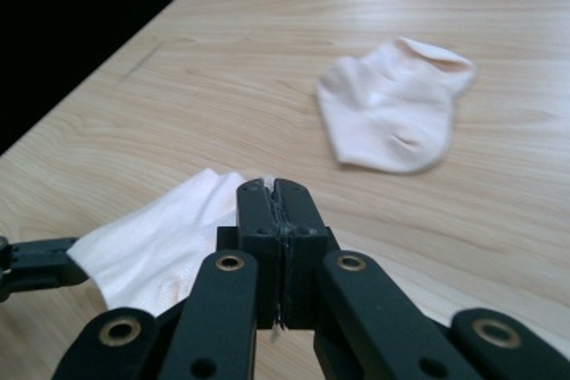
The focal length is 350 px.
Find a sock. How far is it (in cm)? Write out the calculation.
Position in the image: (388, 92)
Edge pixels: (316, 84), (451, 121)
Apparent size = sqrt((451 - 316)^2 + (121 - 84)^2) = 140 px
Physical size ≈ 9.5 cm
Distance from the camera = focal length * physical size / apparent size = 350 * 9.5 / 140 = 23.8 cm
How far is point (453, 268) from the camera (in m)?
0.164
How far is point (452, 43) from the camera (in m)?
0.258
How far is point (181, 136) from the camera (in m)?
0.303
